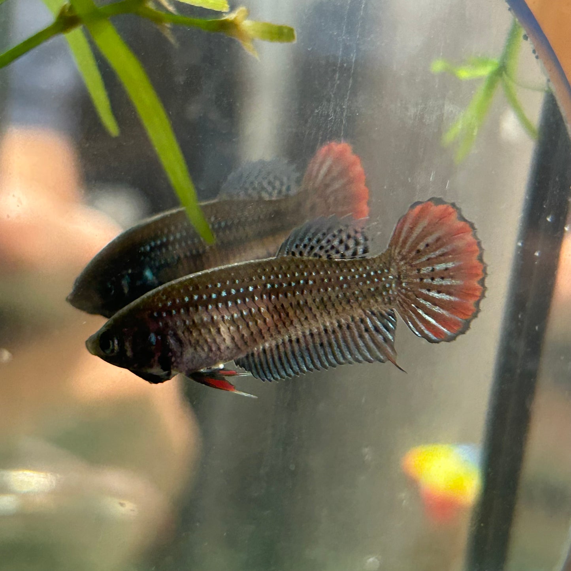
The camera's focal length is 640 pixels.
**Question:** What would a ruler say the betta fish at <306, 304> is, lengthwise?
**Answer:** Roughly 0.046 m.

**Question:** I'm curious how wide the green aquatic plant at <485, 92> is.
**Answer:** About 0.019 m, judging by the image.

**Question:** Please determine how far apart the green aquatic plant at <485, 92> and the betta fish at <306, 304> are.
**Answer:** Around 0.048 m.

**Question:** Tell me the distance from the camera to the green aquatic plant at <485, 92>.
**Answer:** Approximately 0.097 m.

